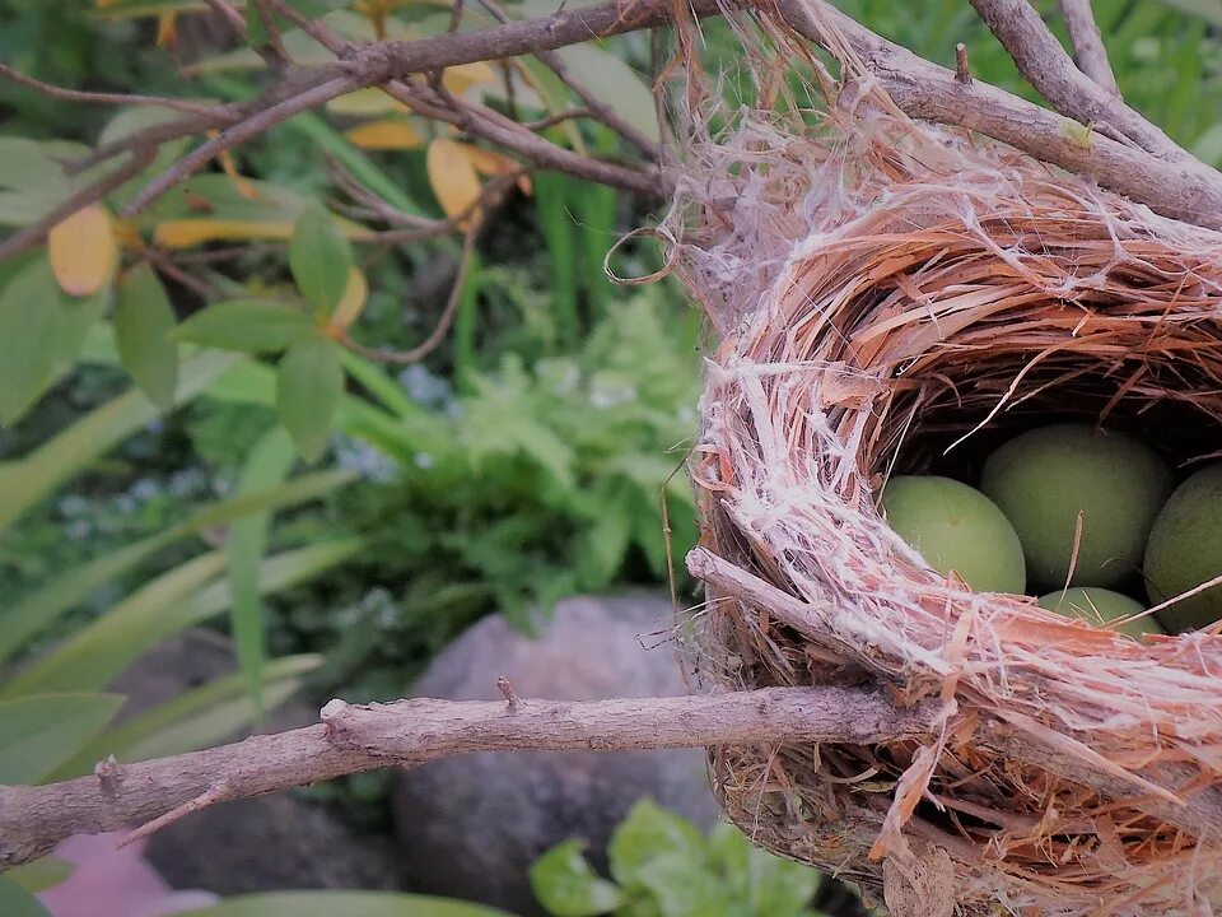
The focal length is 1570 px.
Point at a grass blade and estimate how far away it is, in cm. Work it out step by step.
Pixel: (250, 555)
Edge pixels: (256, 712), (273, 428)
Apparent size = √((273 - 256)² + (712 - 428)²) = 285 px
Physical size ≈ 7.1 cm
Distance from the camera = focal length × physical size / apparent size = 1570 × 7.1 / 285 = 39.1 cm
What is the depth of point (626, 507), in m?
0.506
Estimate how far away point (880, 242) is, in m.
0.207
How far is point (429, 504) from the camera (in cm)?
54.2
